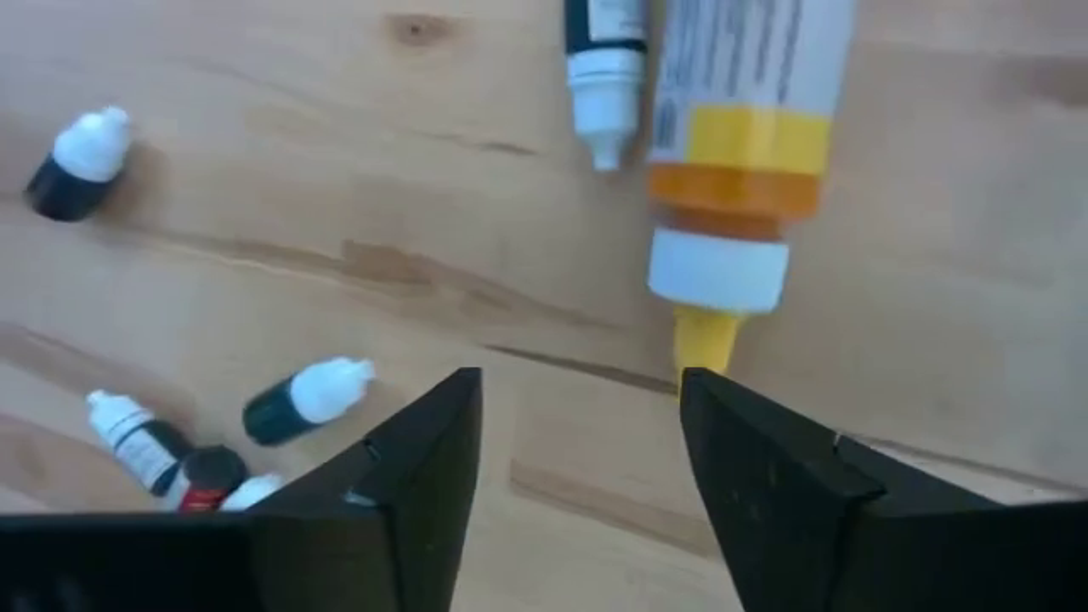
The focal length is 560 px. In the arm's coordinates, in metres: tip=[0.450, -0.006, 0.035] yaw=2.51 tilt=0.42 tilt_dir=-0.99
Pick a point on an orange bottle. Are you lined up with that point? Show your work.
Orange bottle: at (753, 56)
Going straight down, the gripper lands at: (641, 342)
Offset right in the picture: about 0.025 m
Offset up in the picture: about 0.063 m
Picture right, in the arm's axes = (cos(yaw), sin(yaw)) = (cos(2.51), sin(2.51)) = (-0.807, 0.590)
Picture up, in the arm's axes = (-sin(yaw), cos(yaw)) = (-0.590, -0.807)
Move = offset right * picture right + offset up * picture up = 0.025 * (-0.807, 0.590) + 0.063 * (-0.590, -0.807) = (-0.057, -0.036) m
Goal = tip + move = (0.450, -0.006) + (-0.057, -0.036) = (0.393, -0.042) m
Length of the move = sqrt((-0.057)^2 + (-0.036)^2) = 0.067 m
Lined up (within 0.02 m)? 0.067 >= 0.02, so no
